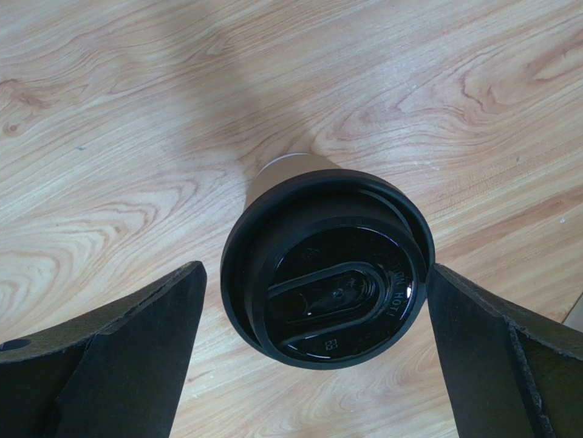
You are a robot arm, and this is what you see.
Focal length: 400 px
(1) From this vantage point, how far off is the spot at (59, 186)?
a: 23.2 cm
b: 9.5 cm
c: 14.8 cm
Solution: a
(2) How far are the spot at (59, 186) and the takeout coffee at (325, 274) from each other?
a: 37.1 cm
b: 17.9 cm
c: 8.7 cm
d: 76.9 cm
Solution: b
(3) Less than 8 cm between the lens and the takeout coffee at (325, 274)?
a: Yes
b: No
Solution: b
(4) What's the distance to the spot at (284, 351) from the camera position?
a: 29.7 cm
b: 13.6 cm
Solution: b
